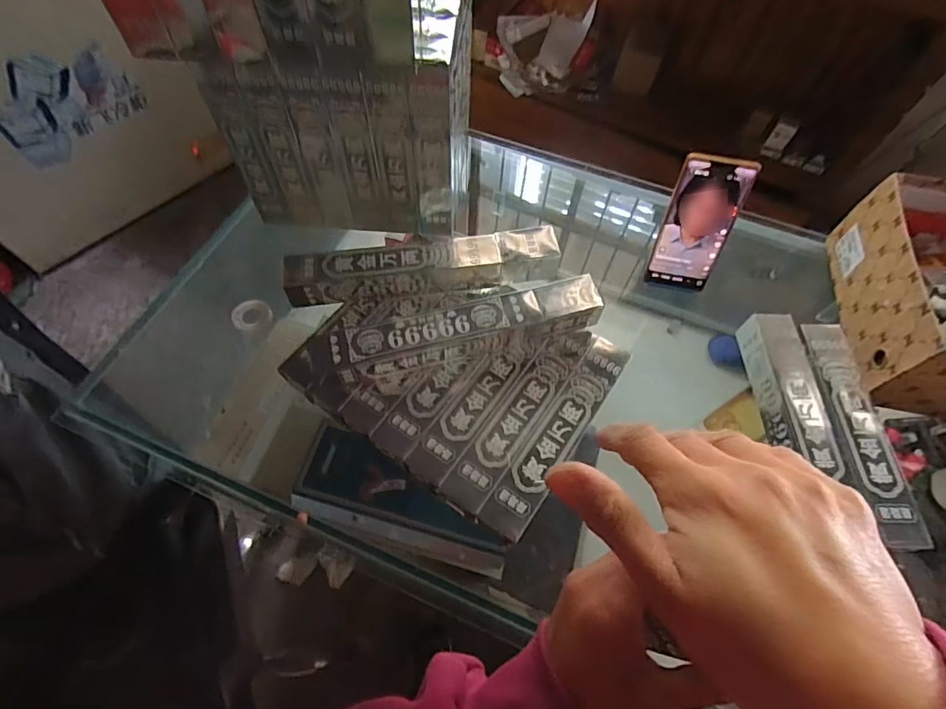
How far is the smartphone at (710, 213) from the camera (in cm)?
55.7
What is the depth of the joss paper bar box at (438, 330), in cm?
50.1
